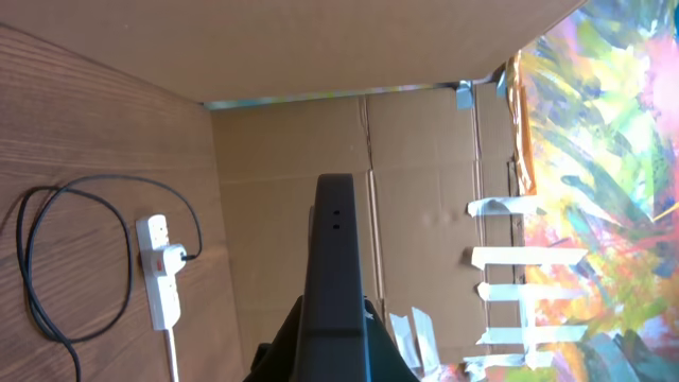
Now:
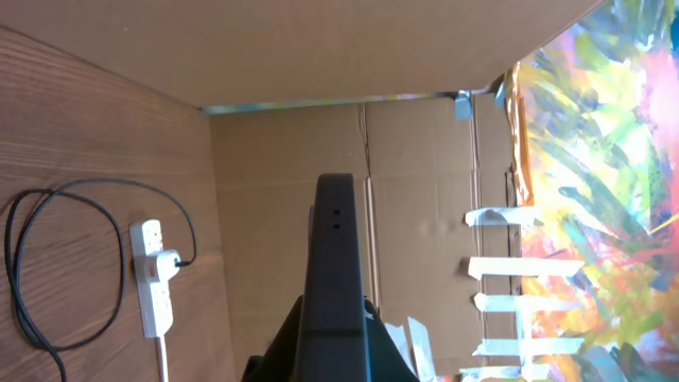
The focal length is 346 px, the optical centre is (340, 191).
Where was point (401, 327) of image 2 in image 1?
[405, 317]
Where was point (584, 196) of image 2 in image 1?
[586, 185]
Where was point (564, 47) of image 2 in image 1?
[566, 34]
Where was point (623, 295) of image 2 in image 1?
[626, 282]
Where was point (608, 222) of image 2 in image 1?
[611, 210]
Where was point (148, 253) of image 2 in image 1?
[154, 247]
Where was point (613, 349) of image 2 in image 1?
[617, 336]
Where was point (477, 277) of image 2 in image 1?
[481, 267]
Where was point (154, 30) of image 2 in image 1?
[155, 26]
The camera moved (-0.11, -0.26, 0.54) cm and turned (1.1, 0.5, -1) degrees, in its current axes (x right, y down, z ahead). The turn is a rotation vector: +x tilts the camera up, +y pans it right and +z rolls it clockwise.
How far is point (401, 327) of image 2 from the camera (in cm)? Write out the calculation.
Same point in image 1: (405, 317)
Lens distortion: small
Corrected for the turn = (405, 317) rotated by (-1.1, -0.5, 1) degrees = (400, 325)
Shift in y = 325 - 327 = -2 px, too small to triangulate
Depth ~ 100.1 cm
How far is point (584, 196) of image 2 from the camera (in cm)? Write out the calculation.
Same point in image 1: (586, 185)
Lens distortion: small
Corrected for the turn = (586, 185) rotated by (-1.1, -0.5, 1) degrees = (581, 196)
Shift in x = 581 - 584 = -3 px, too small to triangulate
Depth ~ 97.5 cm
